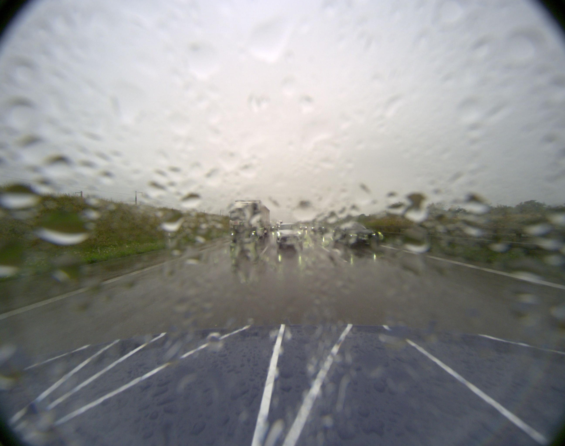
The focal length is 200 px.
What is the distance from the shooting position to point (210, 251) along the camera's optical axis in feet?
42.4

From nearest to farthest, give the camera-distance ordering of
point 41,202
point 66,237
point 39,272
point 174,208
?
point 39,272 < point 66,237 < point 41,202 < point 174,208

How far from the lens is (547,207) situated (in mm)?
23297

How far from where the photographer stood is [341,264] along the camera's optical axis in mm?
7684

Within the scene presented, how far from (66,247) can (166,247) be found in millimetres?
5089

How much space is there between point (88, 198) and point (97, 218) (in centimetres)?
283

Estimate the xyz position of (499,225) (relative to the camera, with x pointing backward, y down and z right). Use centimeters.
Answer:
(-774, 0, 843)

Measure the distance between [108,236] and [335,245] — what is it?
16.7m

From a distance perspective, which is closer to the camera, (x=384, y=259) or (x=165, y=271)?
(x=165, y=271)

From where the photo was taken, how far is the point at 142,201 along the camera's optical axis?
25.1 metres

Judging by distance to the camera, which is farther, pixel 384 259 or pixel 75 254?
pixel 75 254

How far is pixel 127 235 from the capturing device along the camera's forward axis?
1603 cm

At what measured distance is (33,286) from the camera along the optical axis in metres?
7.15

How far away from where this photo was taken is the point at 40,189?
15.4m

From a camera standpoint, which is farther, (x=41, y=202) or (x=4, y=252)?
(x=41, y=202)

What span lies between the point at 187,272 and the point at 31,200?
14.5 metres

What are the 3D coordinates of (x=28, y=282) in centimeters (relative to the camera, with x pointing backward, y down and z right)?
(-685, 199, -882)

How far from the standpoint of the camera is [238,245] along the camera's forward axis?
17.5m

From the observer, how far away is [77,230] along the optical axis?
12.5 meters

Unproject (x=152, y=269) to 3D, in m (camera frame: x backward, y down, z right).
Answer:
(-7.81, 1.76, -5.15)

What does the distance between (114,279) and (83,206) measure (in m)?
14.7

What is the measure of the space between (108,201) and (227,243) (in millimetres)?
13167

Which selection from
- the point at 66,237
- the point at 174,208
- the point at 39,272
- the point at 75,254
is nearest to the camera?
the point at 39,272
